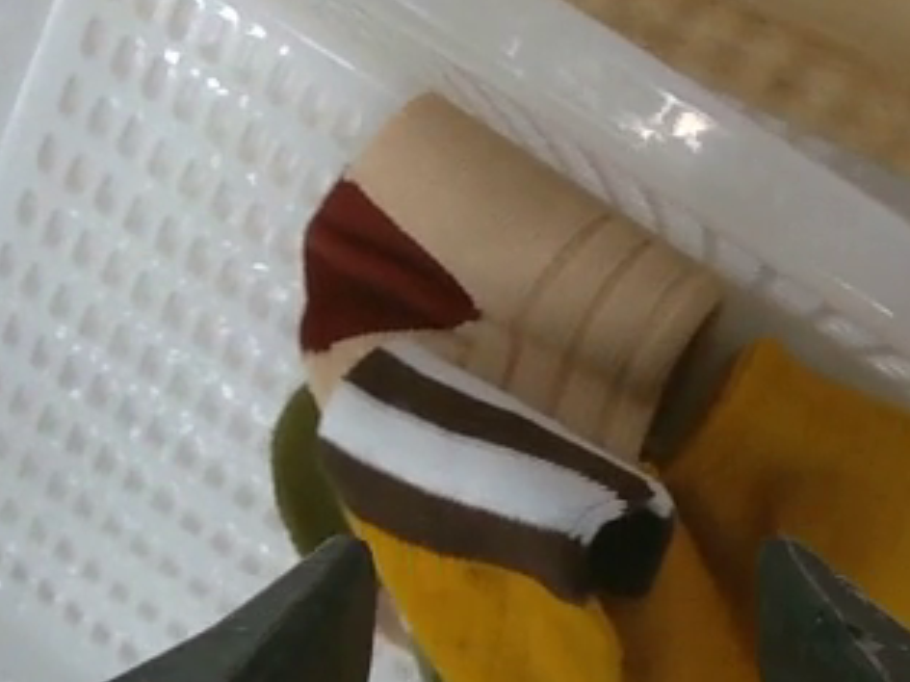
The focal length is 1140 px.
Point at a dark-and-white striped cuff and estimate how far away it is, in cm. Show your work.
Location: (440, 460)
Endpoints: (327, 400), (655, 571)
Span in pixels = sqrt((655 - 327)**2 + (571 - 400)**2) = 370 px
Real span ~ 7.0 cm
Depth = focal length * real span / span in pixels = 1140 * 7.0 / 370 = 21.6 cm
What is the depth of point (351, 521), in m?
0.22
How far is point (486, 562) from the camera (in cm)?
19.6
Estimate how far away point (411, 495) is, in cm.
20.2
